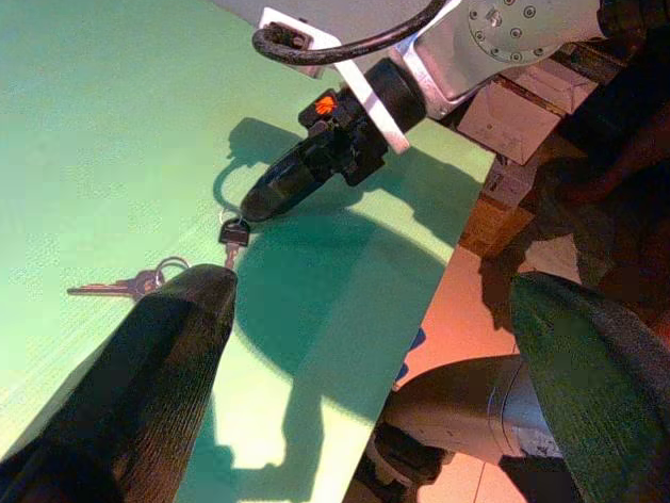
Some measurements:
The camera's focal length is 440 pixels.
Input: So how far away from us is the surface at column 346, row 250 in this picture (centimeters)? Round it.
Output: 32
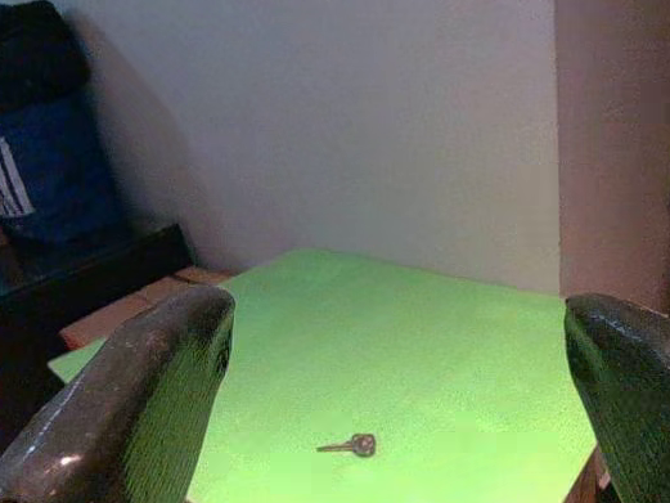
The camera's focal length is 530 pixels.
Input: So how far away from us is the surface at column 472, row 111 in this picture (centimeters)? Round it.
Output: 61
